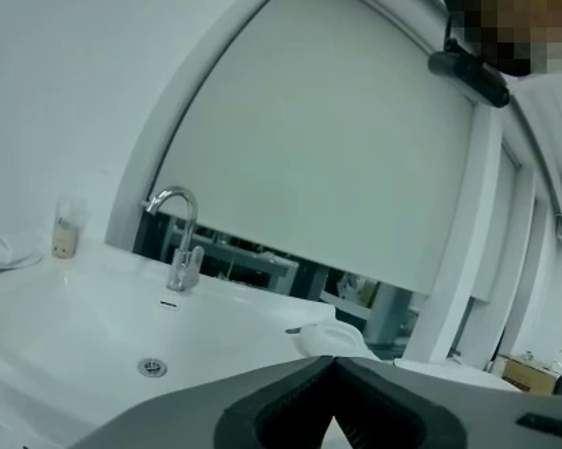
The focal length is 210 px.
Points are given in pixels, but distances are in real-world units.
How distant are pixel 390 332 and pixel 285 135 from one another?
4.886 feet

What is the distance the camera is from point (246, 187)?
802 millimetres

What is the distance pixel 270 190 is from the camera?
818mm

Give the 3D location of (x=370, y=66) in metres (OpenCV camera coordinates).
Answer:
(0.403, -0.823, 0.881)

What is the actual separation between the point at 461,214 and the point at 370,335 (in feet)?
3.605

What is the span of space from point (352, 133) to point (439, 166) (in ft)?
1.967

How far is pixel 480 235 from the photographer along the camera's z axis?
0.890 meters

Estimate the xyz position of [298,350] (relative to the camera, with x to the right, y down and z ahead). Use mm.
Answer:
(30, 276, 403)

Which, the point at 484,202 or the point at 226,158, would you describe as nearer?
the point at 226,158

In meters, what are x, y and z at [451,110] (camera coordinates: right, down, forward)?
(1.041, -0.799, 1.003)

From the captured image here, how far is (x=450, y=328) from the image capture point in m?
0.856

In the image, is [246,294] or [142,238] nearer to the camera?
[246,294]

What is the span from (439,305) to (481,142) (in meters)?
1.160

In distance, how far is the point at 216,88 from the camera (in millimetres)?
770

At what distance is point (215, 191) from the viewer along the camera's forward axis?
2.563 ft

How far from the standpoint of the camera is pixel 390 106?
909mm

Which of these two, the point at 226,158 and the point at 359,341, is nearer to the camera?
the point at 359,341

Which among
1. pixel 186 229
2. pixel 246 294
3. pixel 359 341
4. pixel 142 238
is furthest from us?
pixel 142 238

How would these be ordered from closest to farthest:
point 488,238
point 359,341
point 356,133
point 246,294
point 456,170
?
1. point 359,341
2. point 246,294
3. point 356,133
4. point 456,170
5. point 488,238

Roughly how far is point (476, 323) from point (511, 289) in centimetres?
48.4

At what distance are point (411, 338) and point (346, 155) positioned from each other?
45.17 inches

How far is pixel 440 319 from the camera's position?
0.884 meters

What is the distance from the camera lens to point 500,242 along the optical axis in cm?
123.5
